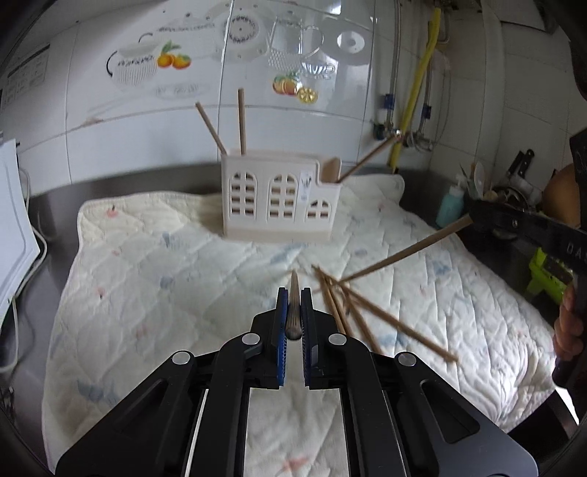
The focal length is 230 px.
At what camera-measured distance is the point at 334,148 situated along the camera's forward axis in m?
0.49

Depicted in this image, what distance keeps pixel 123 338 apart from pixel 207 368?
7.97 inches

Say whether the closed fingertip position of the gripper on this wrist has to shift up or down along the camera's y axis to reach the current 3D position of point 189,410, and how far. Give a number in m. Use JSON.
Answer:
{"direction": "down", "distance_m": 0.018}

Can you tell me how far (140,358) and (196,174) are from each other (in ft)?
1.06

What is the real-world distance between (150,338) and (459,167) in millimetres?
816

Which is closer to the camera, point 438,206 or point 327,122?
point 327,122

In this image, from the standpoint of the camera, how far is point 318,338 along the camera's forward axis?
81mm

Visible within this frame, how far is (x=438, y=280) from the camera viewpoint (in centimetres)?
32.3

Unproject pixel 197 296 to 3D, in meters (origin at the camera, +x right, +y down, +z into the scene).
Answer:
(-0.120, 0.072, 0.253)

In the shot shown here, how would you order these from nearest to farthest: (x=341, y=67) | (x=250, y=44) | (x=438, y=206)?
(x=250, y=44) → (x=341, y=67) → (x=438, y=206)

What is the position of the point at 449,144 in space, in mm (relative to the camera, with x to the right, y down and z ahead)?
(491, -298, 556)

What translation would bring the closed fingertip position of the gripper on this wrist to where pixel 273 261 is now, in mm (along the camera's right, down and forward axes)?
(-33, 1, 204)

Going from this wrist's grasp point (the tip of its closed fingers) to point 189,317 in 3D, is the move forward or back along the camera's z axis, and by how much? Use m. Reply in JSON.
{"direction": "forward", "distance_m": 0.093}

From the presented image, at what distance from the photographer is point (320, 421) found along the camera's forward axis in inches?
5.69

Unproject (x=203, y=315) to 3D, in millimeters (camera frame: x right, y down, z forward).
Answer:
(-104, 88, 230)

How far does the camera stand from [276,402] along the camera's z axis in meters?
0.16

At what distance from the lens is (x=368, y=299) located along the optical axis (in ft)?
0.93

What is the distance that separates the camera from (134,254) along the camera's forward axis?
11.78 inches

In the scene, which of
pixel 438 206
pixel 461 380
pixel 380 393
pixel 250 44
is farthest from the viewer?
pixel 438 206

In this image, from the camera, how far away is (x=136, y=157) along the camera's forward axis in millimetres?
327

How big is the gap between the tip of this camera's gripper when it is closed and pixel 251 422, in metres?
0.12

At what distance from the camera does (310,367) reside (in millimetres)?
68

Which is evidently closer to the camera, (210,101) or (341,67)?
(210,101)

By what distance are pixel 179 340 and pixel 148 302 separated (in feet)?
0.25

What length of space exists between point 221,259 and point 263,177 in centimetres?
13.8

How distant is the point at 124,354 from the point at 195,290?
127 millimetres

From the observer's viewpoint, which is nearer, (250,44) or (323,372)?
(323,372)
